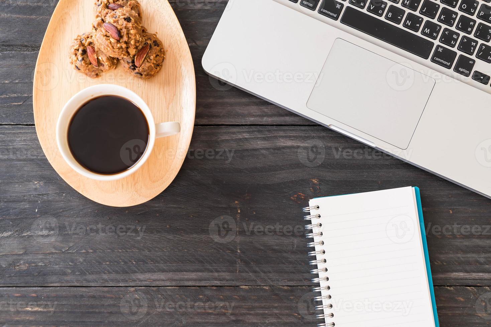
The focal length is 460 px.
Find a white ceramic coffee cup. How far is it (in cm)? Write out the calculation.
Pixel: (108, 91)
Edge pixels: (56, 129), (180, 127)
Apparent size = sqrt((180 - 56)^2 + (129 - 127)^2) = 124 px
Actual size: about 11.2 cm
Depth = focal length * actual size / apparent size = 460 * 11.2 / 124 = 41.5 cm
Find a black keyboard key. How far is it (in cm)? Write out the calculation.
Pixel: (387, 32)
Edge pixels: (343, 13), (430, 51)
Apparent size = sqrt((430 - 343)^2 + (51 - 13)^2) = 95 px
Actual size: about 9.6 cm
Depth = focal length * actual size / apparent size = 460 * 9.6 / 95 = 46.5 cm
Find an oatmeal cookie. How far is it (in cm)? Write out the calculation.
Pixel: (119, 33)
Edge pixels: (102, 50), (137, 14)
Apparent size = sqrt((137 - 102)^2 + (50 - 14)^2) = 50 px
Actual size: about 4.7 cm
Depth = focal length * actual size / apparent size = 460 * 4.7 / 50 = 43.2 cm
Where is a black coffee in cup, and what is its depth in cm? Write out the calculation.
Pixel: (108, 134)
Edge pixels: (71, 150), (145, 118)
Apparent size = sqrt((145 - 71)^2 + (150 - 118)^2) = 81 px
Actual size: about 7.7 cm
Depth = focal length * actual size / apparent size = 460 * 7.7 / 81 = 43.7 cm
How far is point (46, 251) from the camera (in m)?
0.50
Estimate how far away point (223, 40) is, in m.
0.48
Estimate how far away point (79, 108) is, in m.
0.43
